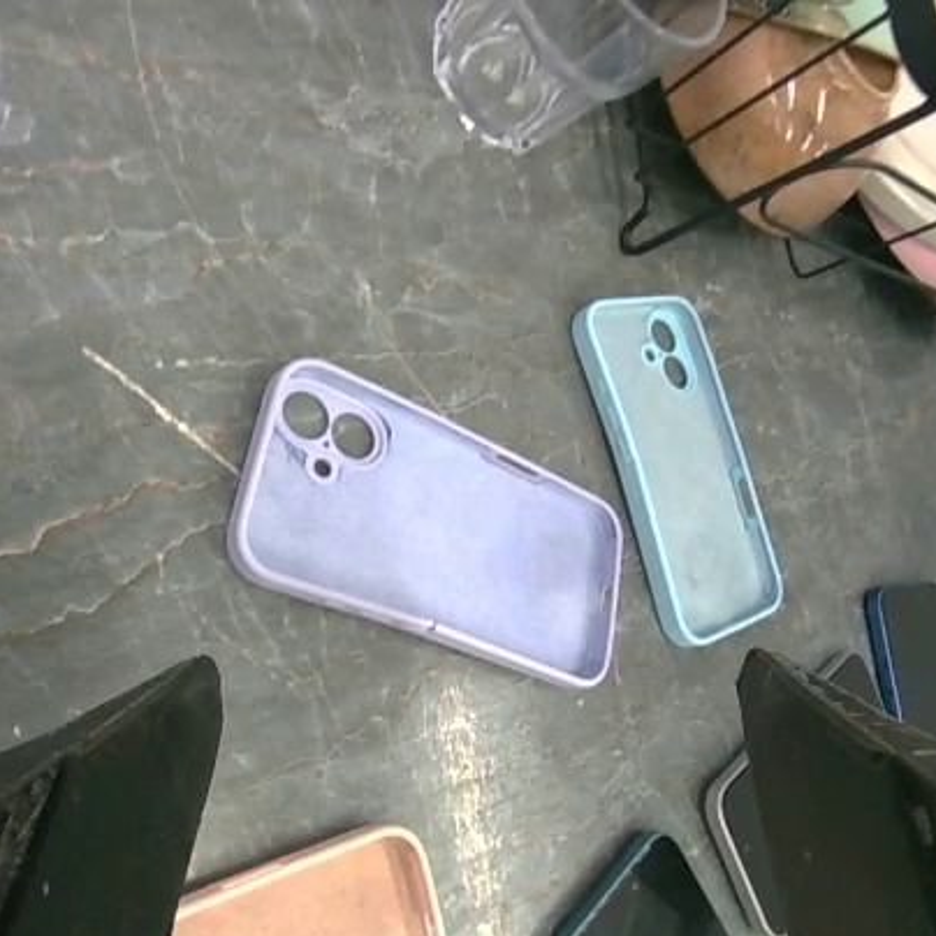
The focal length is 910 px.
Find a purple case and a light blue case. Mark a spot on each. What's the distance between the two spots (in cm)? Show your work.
Purple case: at (385, 515), depth ≈ 30.7 cm
Light blue case: at (647, 360), depth ≈ 40.6 cm
Offset across the image ≈ 12.9 cm
Depth offset = 40.6 − 30.7 = 9.9 cm
Straight-line distance = √(offset across the image² + depth offset²) = √(12.9² + 9.9²) = 16.3 cm
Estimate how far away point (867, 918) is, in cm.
9.9
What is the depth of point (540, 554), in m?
0.345
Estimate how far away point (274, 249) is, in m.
0.301
